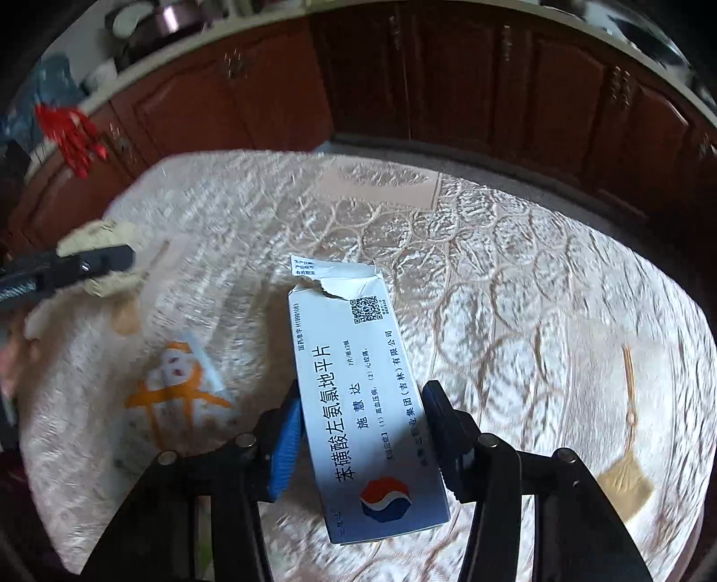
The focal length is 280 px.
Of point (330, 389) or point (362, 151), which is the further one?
point (362, 151)

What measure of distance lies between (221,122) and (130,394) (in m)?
0.881

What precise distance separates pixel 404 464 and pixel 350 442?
21 millimetres

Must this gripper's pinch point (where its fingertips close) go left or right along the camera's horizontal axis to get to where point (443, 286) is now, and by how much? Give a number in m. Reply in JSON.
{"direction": "right", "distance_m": 0.043}

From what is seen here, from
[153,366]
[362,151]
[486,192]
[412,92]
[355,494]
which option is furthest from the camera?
[362,151]

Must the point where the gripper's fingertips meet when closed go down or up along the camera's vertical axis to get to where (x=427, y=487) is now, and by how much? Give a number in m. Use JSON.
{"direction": "down", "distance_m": 0.023}

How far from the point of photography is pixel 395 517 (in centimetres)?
7.6

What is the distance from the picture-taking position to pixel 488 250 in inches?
5.76

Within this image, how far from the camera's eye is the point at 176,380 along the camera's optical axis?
13.5 centimetres

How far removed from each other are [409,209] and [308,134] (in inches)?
45.01

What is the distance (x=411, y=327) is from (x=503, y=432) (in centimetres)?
6.6

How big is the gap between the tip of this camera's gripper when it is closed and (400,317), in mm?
41

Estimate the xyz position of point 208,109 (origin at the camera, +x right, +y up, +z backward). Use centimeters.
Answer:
(-46.1, 62.9, -56.6)

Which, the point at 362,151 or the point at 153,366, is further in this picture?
the point at 362,151

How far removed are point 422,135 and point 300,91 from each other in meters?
0.552

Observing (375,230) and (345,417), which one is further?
(375,230)

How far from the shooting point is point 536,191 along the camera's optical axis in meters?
0.907

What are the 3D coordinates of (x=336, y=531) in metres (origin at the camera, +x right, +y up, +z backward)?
(-0.008, -0.073, -0.073)

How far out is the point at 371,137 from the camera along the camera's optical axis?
1.098 metres

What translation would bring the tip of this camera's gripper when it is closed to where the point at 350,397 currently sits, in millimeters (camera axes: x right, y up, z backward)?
(-5, 7, 29)

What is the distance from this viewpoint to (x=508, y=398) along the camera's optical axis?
0.352 feet

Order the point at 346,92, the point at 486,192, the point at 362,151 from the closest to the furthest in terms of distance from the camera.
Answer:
the point at 486,192
the point at 346,92
the point at 362,151

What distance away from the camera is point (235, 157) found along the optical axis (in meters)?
0.258

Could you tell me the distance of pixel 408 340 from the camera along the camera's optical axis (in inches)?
5.07

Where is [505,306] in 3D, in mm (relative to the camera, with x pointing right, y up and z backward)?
(75, 5, -128)

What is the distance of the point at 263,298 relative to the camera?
15.5 cm

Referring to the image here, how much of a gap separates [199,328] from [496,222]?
0.202 m
